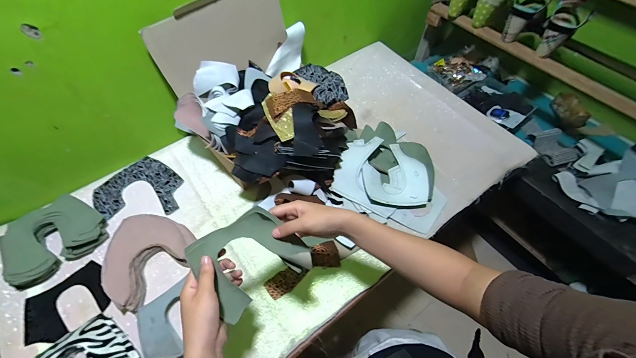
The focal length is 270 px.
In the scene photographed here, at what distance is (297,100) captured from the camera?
57.3cm

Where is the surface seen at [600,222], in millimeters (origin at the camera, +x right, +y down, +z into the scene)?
(760, 116, 719)

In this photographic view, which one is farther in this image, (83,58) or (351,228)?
(83,58)

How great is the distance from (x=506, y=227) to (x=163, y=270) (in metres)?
1.214

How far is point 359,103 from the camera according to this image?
2.636 ft

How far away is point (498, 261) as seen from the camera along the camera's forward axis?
121.0 centimetres

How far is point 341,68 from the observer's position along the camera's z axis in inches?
34.19

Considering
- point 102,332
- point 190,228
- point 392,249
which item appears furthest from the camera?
point 190,228

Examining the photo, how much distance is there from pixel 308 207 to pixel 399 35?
897 mm

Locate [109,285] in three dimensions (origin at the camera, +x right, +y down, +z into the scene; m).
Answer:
(-0.402, 0.205, 0.517)

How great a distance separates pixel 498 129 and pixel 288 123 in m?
0.573

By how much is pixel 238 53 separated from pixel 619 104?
92.6cm

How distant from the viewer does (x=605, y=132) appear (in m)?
0.908

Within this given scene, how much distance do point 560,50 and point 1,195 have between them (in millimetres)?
1511

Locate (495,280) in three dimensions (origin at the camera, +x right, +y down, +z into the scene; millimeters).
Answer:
(207, 118, 312)

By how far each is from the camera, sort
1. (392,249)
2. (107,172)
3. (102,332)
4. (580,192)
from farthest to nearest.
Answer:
(580,192), (107,172), (102,332), (392,249)

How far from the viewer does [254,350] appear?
49.5 centimetres

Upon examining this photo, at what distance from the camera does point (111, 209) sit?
0.624 m

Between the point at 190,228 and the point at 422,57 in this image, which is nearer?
the point at 190,228

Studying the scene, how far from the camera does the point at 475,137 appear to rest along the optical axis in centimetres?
72.8

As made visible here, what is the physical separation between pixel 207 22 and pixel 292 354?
2.237ft

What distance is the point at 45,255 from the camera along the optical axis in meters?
0.554

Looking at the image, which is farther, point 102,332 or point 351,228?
point 102,332
